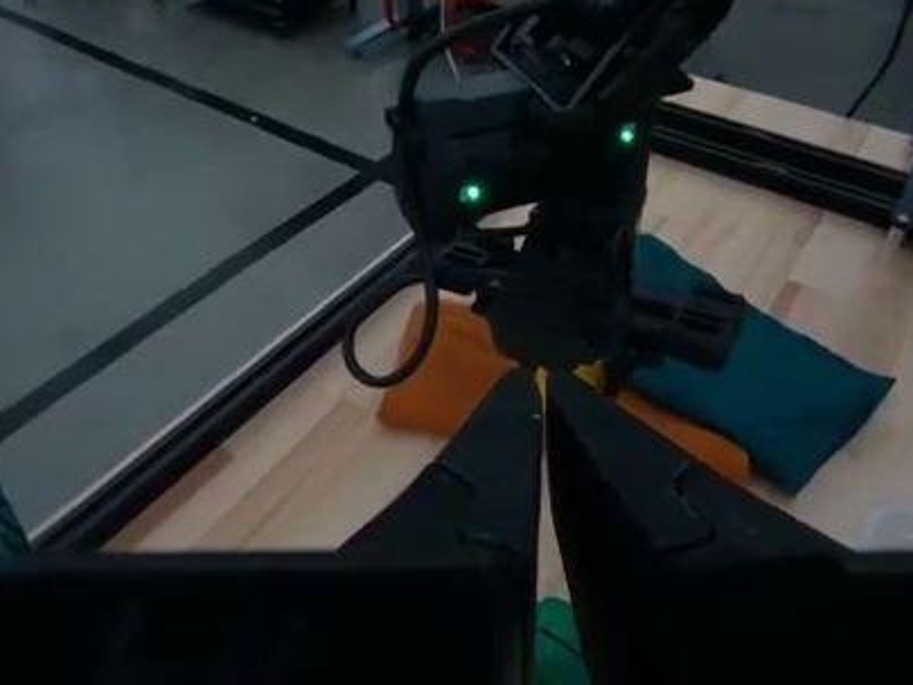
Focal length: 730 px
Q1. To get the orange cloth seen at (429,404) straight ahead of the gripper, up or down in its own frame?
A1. Down

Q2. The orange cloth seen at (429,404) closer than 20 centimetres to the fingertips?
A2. Nope

